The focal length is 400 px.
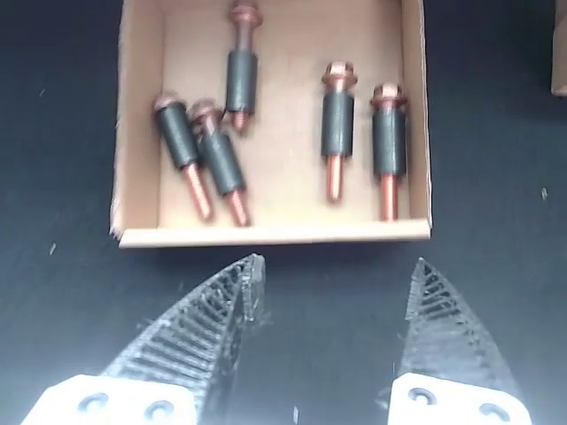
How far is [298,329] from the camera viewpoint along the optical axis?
0.765 feet

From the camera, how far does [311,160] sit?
245 millimetres

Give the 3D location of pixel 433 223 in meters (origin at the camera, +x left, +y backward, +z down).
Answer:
(-0.089, -0.231, 0.010)

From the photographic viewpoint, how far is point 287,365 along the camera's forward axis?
23.1 centimetres

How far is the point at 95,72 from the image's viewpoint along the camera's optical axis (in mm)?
270

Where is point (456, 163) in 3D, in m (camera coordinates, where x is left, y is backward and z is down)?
(-0.103, -0.233, -0.025)

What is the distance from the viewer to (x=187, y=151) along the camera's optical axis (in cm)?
23.8

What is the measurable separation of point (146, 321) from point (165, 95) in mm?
138

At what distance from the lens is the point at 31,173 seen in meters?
0.266

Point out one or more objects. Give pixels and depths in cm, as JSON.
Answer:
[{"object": "cardboard box", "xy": [267, 235], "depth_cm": 20.4}]

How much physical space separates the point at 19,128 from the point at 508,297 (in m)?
0.321

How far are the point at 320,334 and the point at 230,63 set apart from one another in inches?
6.71

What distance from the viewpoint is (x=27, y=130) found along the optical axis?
27.0cm

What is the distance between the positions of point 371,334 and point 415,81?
0.472 feet

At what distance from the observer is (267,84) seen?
0.254 meters
